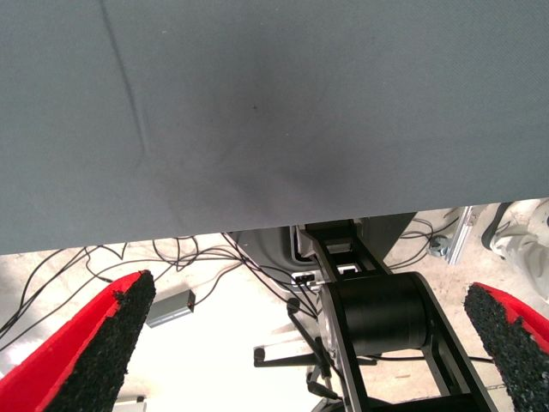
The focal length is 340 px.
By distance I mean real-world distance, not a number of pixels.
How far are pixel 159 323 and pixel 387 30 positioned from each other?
4.739 ft

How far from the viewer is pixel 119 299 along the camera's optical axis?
78 millimetres

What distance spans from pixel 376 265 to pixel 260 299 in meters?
0.864

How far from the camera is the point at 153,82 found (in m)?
0.182

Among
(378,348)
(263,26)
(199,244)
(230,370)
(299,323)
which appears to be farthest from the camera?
(230,370)

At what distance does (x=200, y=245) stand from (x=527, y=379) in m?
1.239

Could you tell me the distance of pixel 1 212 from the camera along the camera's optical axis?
0.695 ft

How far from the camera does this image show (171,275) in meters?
1.321

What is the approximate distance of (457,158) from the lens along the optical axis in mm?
226

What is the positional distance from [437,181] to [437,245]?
117.7 centimetres

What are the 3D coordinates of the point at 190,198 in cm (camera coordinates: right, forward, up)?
(-5.9, 22.1, 0.7)

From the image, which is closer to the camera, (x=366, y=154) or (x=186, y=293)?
(x=366, y=154)

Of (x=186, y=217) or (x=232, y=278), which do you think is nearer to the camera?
(x=186, y=217)

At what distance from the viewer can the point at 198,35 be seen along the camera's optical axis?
6.78 inches

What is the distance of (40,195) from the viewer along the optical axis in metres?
0.208

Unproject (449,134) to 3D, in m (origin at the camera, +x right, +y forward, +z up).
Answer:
(0.111, 0.217, 0.049)

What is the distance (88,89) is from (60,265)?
3.941ft

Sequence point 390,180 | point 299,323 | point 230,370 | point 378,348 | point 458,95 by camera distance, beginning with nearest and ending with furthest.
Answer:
point 458,95 → point 390,180 → point 378,348 → point 299,323 → point 230,370

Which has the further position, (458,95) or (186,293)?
(186,293)

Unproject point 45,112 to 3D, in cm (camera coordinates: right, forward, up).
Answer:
(-13.0, 18.3, 5.4)

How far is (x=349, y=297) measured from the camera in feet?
1.700

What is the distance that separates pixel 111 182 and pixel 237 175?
7.9 cm

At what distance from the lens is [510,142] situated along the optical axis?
22.4cm
